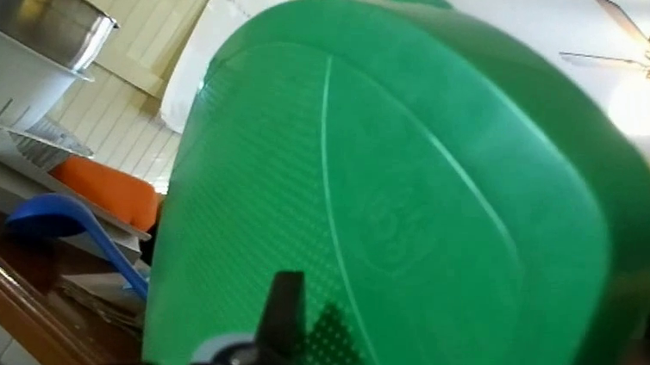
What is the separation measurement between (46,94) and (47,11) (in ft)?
0.359

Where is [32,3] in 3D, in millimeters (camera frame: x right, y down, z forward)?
(-330, -201, 749)

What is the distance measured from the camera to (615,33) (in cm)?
320.9

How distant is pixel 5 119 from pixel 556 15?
3.214 m

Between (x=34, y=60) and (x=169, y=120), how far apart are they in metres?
2.059

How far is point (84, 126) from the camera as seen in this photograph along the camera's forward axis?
8.111 feet

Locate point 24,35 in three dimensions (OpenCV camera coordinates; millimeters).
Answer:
(-345, -168, 759)

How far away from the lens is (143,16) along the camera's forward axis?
7.930 ft

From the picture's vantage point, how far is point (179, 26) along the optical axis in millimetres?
2584

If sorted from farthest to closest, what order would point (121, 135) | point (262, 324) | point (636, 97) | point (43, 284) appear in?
1. point (636, 97)
2. point (121, 135)
3. point (43, 284)
4. point (262, 324)

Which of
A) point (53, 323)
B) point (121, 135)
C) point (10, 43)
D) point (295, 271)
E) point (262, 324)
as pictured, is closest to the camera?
point (262, 324)

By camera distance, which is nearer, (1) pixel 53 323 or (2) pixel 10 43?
(1) pixel 53 323

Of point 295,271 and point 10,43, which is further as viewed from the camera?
point 10,43

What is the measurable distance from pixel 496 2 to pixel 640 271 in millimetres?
3882

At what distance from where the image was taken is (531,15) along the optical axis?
361.0cm

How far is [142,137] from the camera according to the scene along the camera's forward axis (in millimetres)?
2741

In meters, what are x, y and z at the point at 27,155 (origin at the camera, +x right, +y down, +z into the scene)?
(-0.366, -0.032, 0.804)

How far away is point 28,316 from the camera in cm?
53.5

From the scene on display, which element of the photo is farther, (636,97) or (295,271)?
(636,97)

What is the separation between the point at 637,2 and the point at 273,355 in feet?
10.661

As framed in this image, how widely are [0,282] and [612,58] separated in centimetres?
337.5

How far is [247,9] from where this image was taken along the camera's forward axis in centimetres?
286.8

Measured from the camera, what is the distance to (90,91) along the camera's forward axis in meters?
2.403
